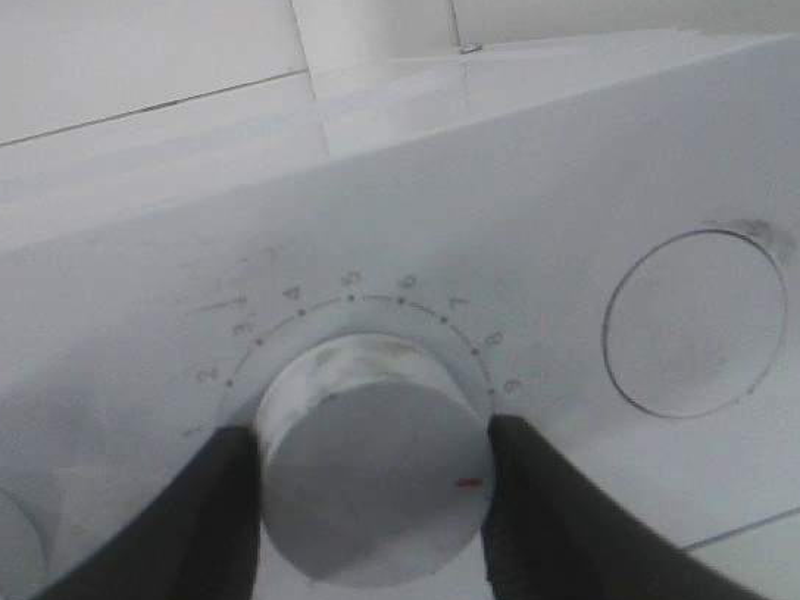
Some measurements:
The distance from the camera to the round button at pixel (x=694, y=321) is 130 mm.
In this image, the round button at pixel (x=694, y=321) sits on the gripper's right.
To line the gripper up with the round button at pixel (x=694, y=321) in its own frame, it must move 20 mm up.
